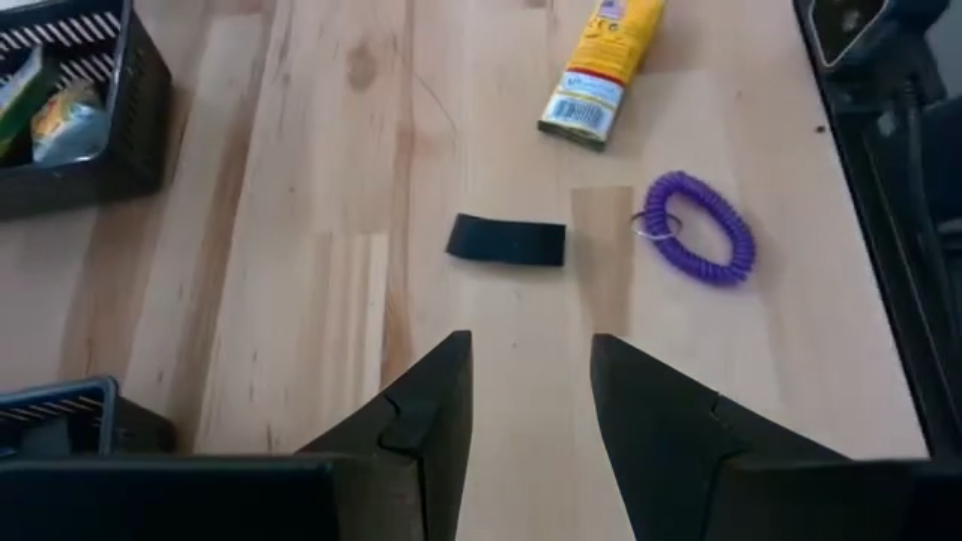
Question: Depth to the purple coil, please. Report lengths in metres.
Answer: 0.235 m

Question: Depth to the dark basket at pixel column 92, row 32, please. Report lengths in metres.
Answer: 0.277 m

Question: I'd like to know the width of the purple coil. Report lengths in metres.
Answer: 0.041 m

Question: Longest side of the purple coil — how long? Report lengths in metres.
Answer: 0.060 m

